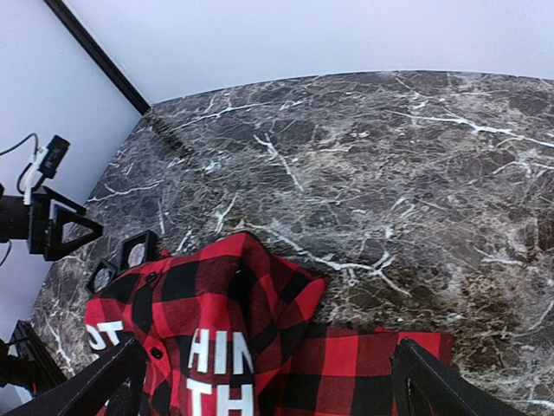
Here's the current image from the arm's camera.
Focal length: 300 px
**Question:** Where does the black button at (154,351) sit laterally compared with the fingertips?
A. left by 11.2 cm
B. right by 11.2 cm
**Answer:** A

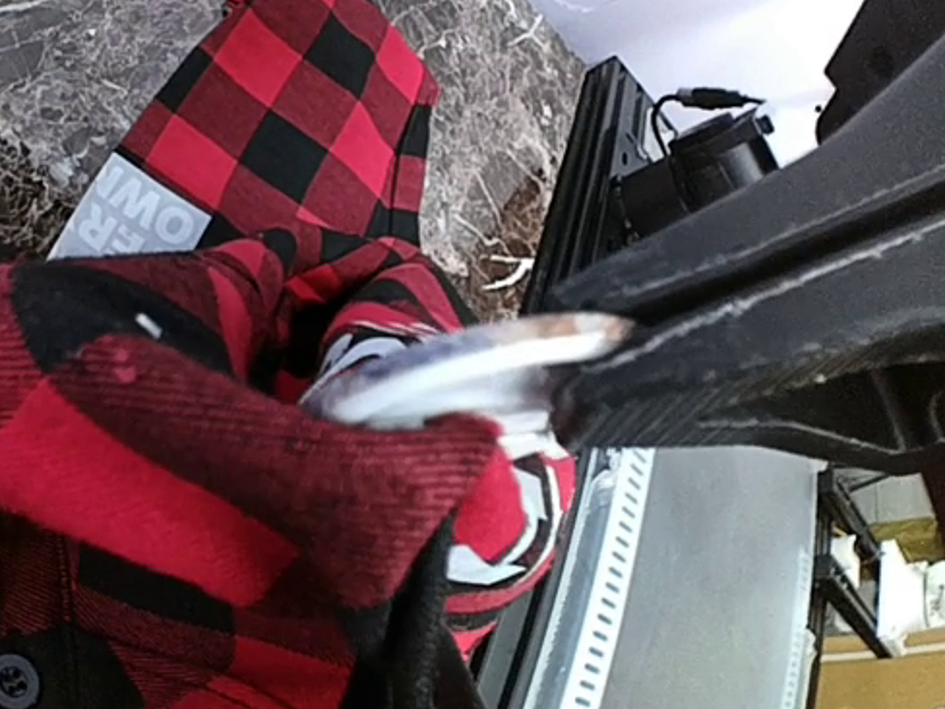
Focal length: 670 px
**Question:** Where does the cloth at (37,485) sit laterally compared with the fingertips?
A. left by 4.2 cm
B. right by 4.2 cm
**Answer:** A

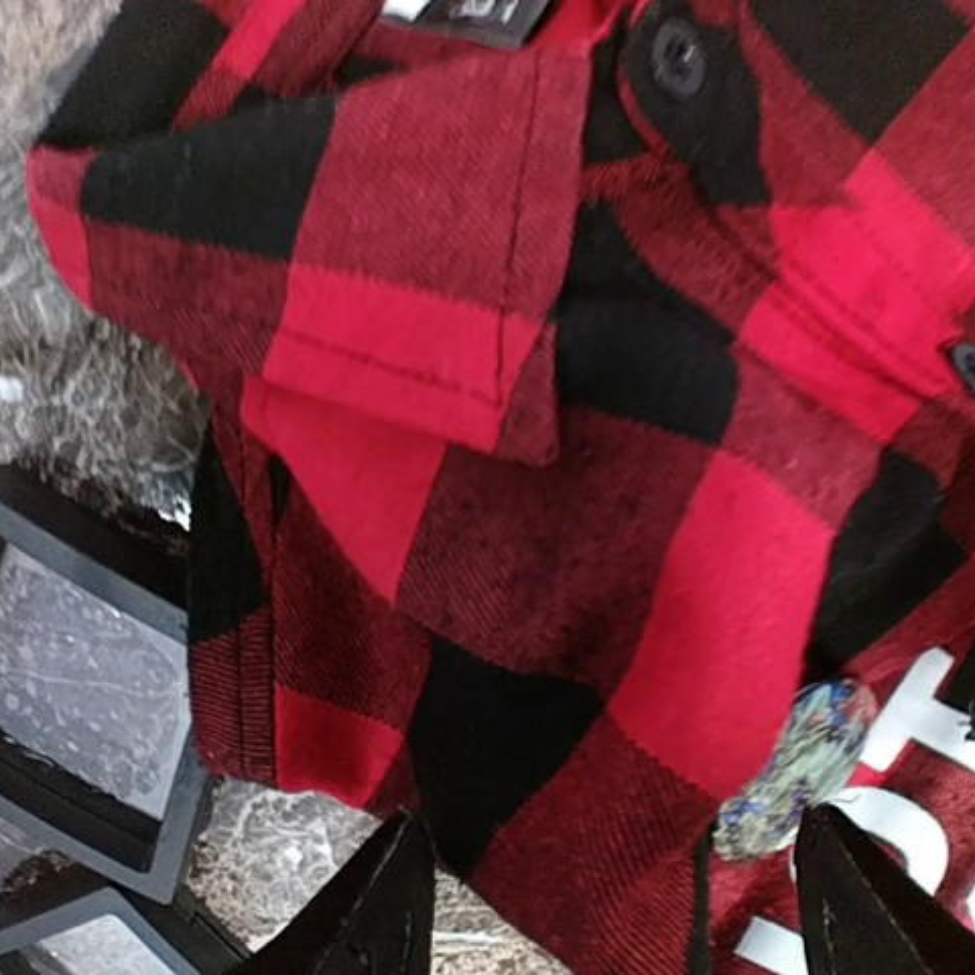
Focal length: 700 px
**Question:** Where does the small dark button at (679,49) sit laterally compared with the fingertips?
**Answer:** right by 1.1 cm

